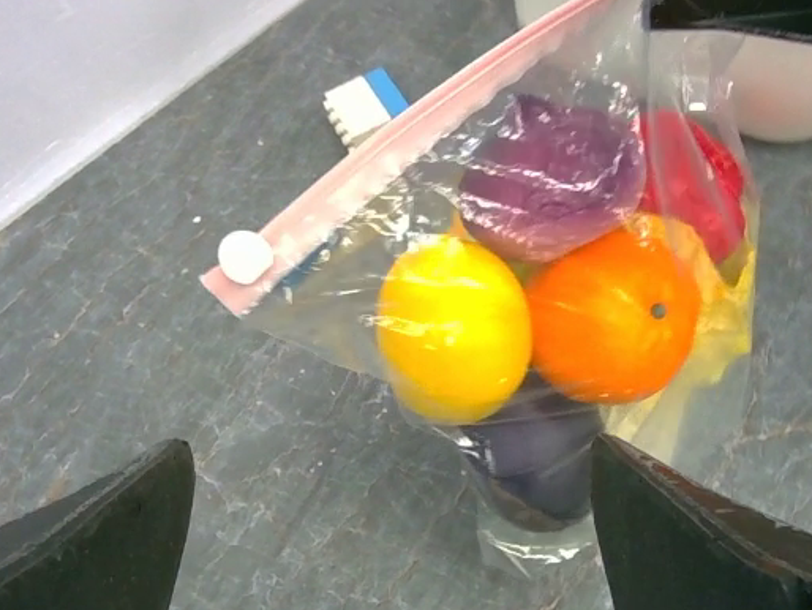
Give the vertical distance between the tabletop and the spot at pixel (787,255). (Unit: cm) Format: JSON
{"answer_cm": 0.0}
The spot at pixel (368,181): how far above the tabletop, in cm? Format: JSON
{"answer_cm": 28.8}
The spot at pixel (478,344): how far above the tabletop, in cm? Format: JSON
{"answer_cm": 22.7}
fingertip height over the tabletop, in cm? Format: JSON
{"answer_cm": 32.1}
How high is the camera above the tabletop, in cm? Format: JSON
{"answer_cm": 46.1}
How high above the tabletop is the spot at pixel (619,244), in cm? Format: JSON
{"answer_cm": 22.2}
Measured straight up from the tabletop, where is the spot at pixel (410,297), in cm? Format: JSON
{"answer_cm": 24.2}
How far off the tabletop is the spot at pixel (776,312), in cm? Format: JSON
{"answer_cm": 0.0}
